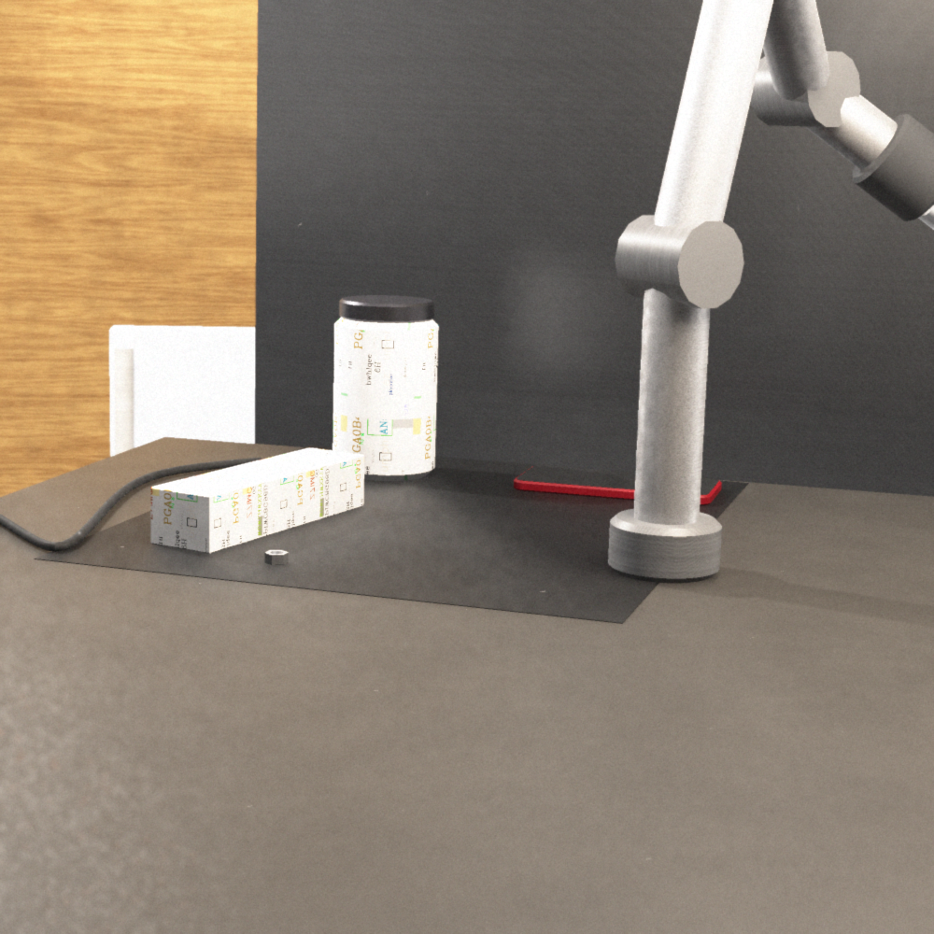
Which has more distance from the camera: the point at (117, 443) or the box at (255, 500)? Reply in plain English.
For the box at (255, 500) versus the point at (117, 443), the deeper object is the point at (117, 443).
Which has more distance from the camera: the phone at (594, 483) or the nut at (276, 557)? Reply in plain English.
For the nut at (276, 557) versus the phone at (594, 483), the deeper object is the phone.
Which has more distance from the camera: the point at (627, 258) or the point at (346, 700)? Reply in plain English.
For the point at (346, 700) versus the point at (627, 258), the deeper object is the point at (627, 258).
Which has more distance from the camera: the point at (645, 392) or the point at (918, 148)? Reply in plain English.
For the point at (918, 148) versus the point at (645, 392), the deeper object is the point at (918, 148).
